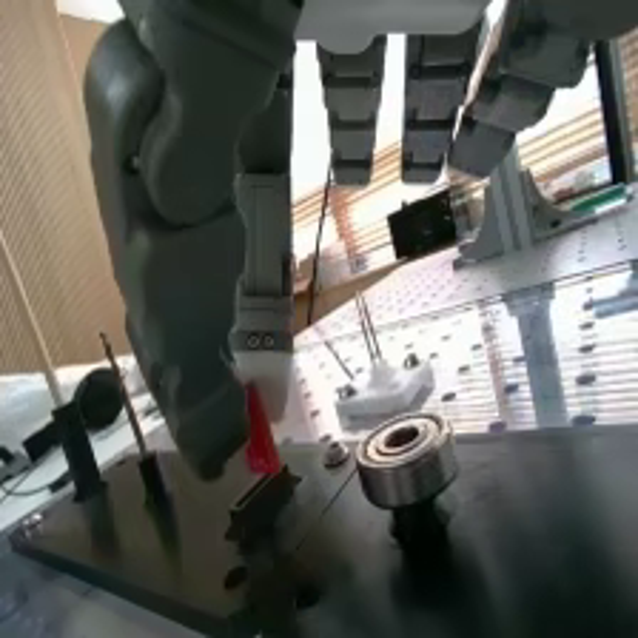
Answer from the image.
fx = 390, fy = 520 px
the surface at (351, 234) to the metal bearing at (405, 459) dist ... 3.12 m
range to the metal bearing at (405, 459) ... 0.09 m
distance between the surface at (431, 474) and the surface at (38, 585) ... 0.17 m
measured distance the surface at (448, 311) to the surface at (405, 240) ... 2.43 m
